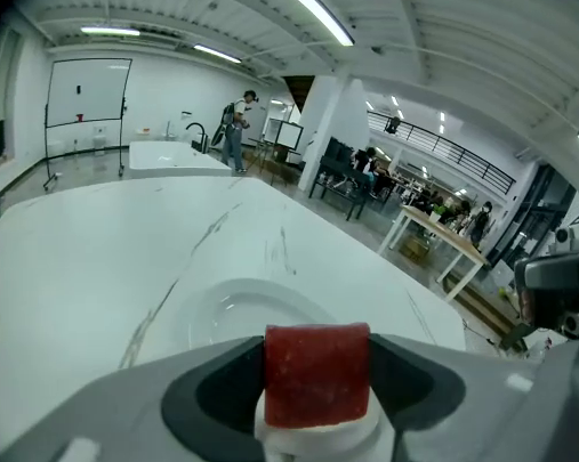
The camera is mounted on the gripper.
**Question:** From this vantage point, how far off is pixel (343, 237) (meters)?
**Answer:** 0.378

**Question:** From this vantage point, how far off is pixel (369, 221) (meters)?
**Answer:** 3.407

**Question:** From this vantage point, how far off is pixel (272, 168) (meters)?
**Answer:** 4.499

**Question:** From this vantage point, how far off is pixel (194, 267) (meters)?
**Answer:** 0.190

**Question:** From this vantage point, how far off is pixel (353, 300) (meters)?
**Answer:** 0.208

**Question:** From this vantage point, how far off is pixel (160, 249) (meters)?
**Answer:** 0.198

